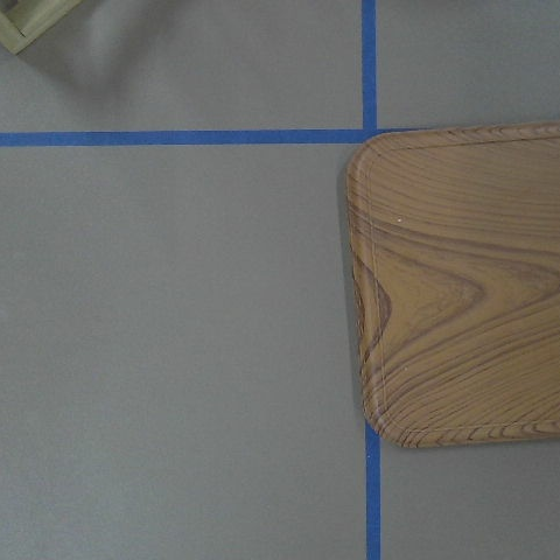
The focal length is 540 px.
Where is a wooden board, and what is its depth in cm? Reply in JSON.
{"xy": [503, 238], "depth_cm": 36.8}
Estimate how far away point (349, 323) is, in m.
0.379
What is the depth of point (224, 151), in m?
0.385
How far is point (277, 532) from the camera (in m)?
0.375
